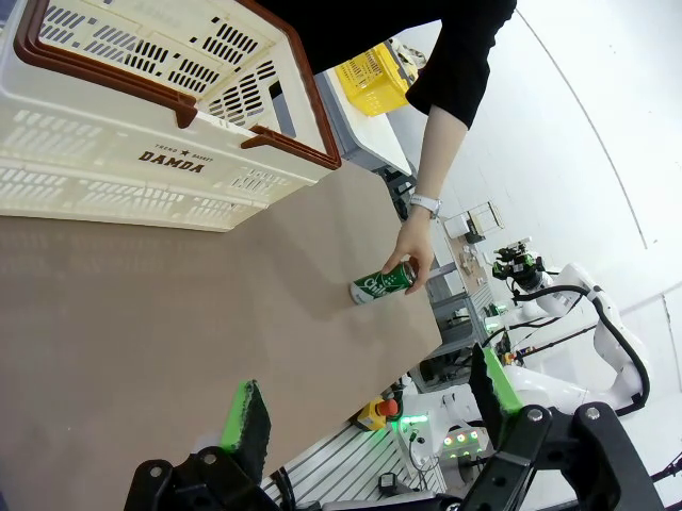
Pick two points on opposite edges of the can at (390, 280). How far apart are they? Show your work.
True span ≈ 14.0 cm
Opposite edges: (351, 295), (414, 272)
Apparent span = √((414 - 351)² + (295 - 272)²) = 67 px
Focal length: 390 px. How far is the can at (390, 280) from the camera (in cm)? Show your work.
Distance = focal length × true span / apparent span = 390 × 14.0 / 67 = 81.5 cm
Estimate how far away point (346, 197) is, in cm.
97.5
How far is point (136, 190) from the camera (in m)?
0.35
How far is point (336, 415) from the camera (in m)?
0.61
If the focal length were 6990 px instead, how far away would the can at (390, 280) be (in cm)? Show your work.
Distance = focal length × true span / apparent span = 6990 × 14.0 / 67 = 1460.6 cm
